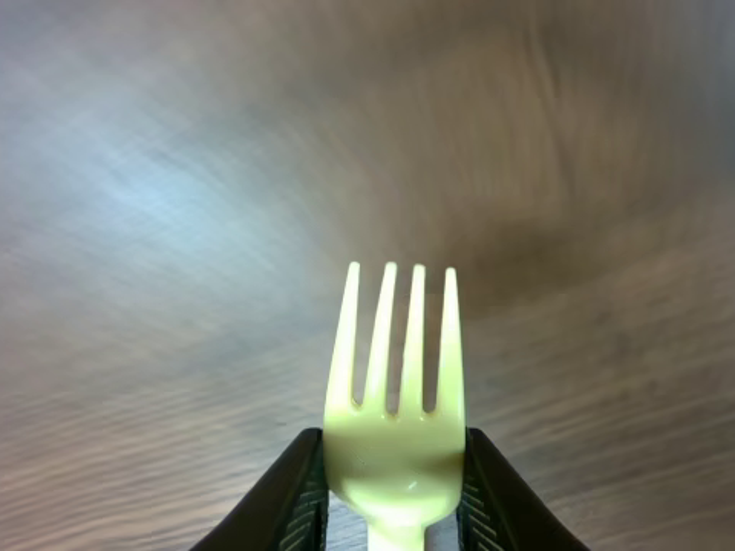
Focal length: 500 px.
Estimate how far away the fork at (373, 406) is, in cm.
10.1
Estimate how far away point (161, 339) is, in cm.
13.0
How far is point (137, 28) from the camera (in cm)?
11.1
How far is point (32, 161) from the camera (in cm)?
12.1
